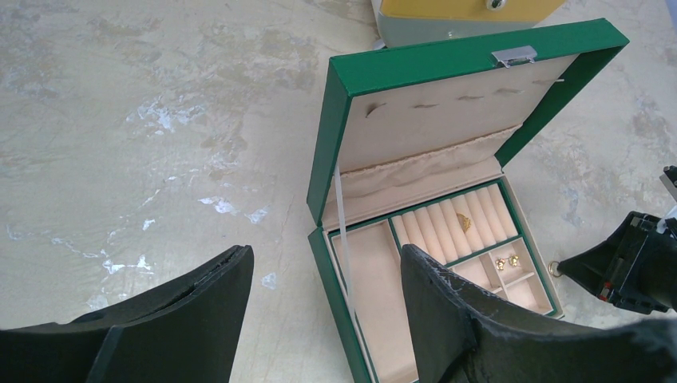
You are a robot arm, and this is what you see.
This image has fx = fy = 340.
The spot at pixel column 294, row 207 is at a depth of 37.9 centimetres.
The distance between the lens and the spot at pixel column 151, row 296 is 8.7 centimetres.
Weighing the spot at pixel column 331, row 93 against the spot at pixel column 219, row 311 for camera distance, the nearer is the spot at pixel column 219, row 311.
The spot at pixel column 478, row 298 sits 8.8 centimetres from the camera.
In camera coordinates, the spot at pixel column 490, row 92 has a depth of 26.7 centimetres.
